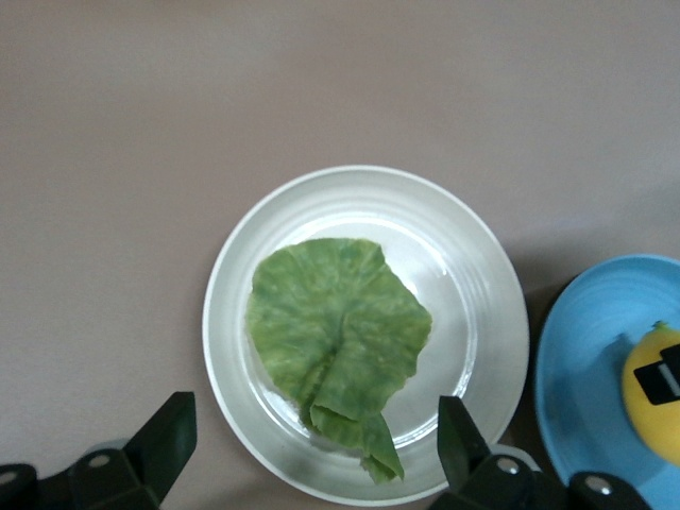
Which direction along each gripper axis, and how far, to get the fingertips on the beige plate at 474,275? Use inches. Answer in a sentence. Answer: It's 3.8 in to the right, 1.7 in up and 4.4 in forward in the gripper's frame.
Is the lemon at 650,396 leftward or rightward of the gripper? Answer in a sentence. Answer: From the hand's current position, the lemon at 650,396 is to the right.
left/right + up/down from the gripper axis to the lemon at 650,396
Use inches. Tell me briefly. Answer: It's 7.6 in to the right and 1.0 in down.
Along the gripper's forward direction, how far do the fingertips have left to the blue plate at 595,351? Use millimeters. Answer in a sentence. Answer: The along-axis distance from the fingertips to the blue plate at 595,351 works out to 123 mm.
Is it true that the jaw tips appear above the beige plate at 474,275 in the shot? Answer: No.
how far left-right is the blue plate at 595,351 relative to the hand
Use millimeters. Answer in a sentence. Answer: The lateral move that lines the hand up with the blue plate at 595,351 is 188 mm to the right.
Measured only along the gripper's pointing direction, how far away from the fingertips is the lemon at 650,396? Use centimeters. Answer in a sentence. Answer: Ignoring sideways offset, the lemon at 650,396 is ahead of the fingertips along the gripper's axis by 7.7 cm.
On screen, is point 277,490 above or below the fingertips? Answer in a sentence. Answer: In the image, point 277,490 is below the fingertips.
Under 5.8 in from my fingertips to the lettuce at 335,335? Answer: Yes
